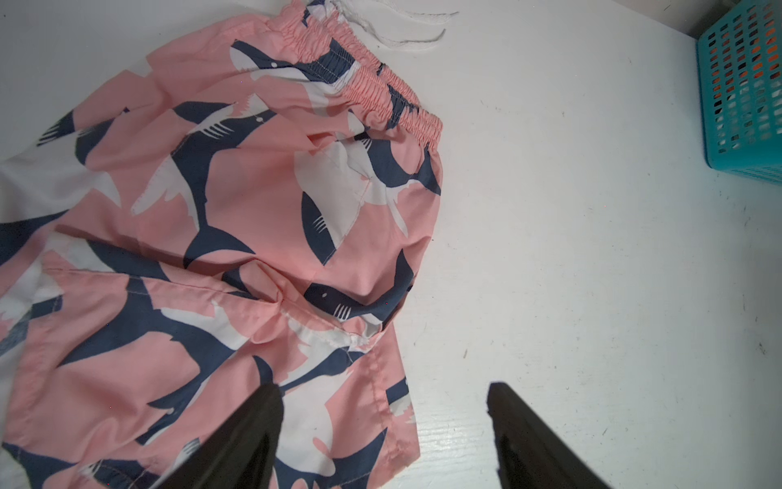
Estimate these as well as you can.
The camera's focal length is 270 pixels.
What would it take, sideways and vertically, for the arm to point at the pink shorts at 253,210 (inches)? left: 3.4; up: 0.9
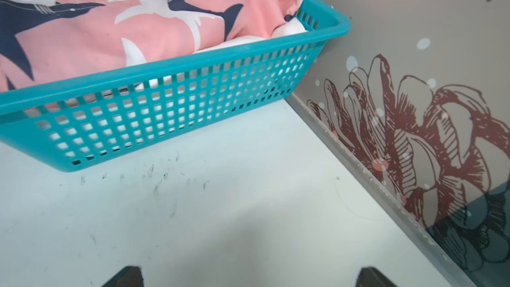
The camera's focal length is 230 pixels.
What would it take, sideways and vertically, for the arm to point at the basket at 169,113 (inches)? left: 3.1; up: 0.7
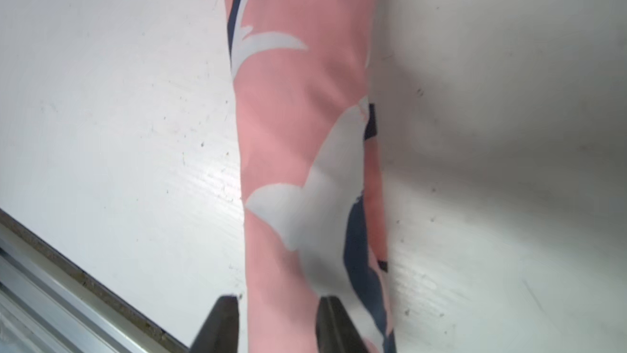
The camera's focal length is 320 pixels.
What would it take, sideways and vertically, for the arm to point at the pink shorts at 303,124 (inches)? right: 0.4; up: 1.4
